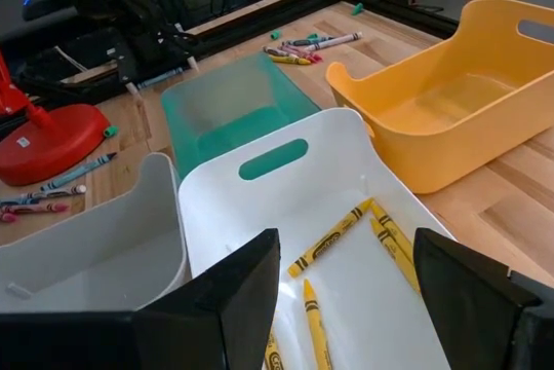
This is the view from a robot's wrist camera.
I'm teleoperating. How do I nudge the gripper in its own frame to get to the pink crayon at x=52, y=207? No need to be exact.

Using the gripper's own axes, the move from the fingertips to the pink crayon at x=52, y=207 is 31 cm to the left, 10 cm down and 24 cm forward.

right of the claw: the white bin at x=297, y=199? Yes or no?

no

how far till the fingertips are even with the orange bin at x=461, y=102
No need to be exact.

Something like 26 cm.

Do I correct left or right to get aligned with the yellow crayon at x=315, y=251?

Pretty sure it's left.

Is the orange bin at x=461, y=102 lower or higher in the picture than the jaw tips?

In the picture, the orange bin at x=461, y=102 appears higher than the jaw tips.

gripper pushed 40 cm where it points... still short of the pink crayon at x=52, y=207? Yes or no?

no

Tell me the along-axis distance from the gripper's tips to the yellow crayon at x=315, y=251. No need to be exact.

That'd be 13 cm.

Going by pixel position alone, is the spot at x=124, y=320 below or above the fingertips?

The spot at x=124, y=320 appears below the fingertips in the camera image.

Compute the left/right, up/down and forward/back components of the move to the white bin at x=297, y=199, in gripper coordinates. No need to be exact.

In the gripper's own frame, the offset from the fingertips to the white bin at x=297, y=199 is 3 cm to the left, 6 cm down and 17 cm forward.

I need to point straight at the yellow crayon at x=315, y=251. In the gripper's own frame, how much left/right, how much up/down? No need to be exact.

Move the gripper 1 cm to the left and 8 cm down.

